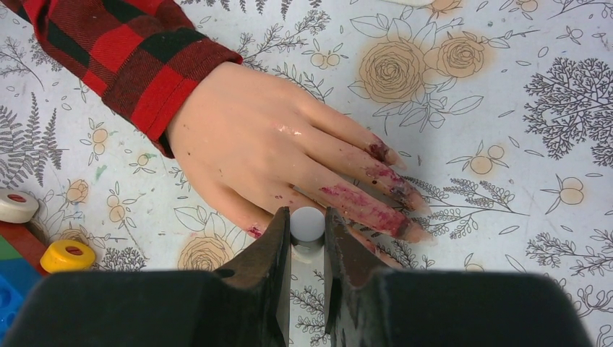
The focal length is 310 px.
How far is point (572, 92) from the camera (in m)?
0.174
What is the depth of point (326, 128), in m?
0.169
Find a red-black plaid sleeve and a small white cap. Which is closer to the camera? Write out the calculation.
Red-black plaid sleeve: at (129, 43), depth ≈ 17.4 cm
Small white cap: at (307, 220), depth ≈ 12.9 cm
Comparison: 12.9 < 17.4
Closer: small white cap
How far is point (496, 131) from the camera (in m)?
0.179
